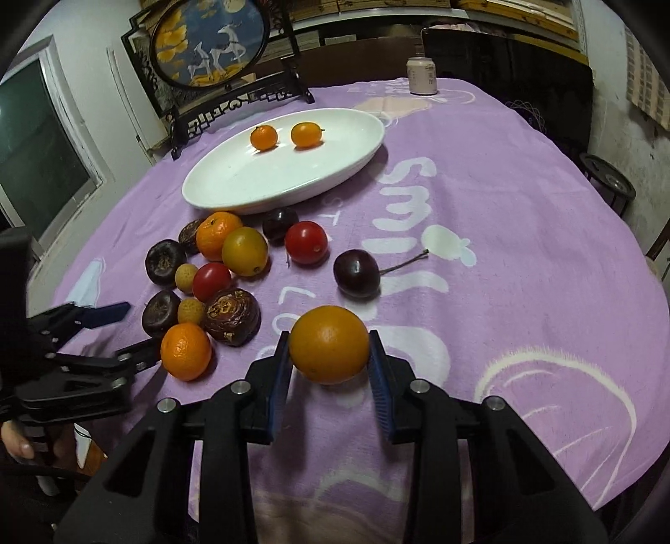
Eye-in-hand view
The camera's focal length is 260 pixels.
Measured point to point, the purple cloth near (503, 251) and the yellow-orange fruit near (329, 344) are 14 cm apart.
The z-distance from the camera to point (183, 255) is 21 cm.
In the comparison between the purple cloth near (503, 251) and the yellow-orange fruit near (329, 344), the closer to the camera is the yellow-orange fruit.
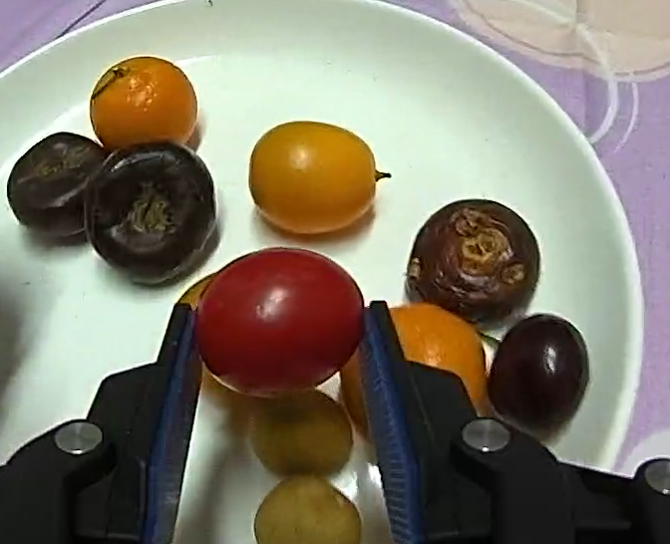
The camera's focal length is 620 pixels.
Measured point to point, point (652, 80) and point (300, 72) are 16 cm apart.
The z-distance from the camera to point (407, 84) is 22 cm.
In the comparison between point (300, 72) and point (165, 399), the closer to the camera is point (165, 399).
